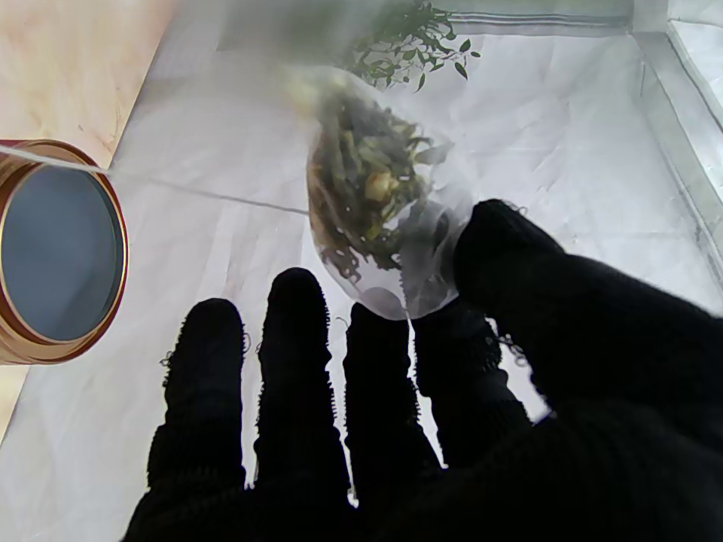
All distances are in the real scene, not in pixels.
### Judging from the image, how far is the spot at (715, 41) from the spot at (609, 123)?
Approx. 33.2 centimetres

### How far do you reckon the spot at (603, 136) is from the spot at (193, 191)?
Approx. 54.3 centimetres

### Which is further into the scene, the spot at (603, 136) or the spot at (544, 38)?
The spot at (544, 38)

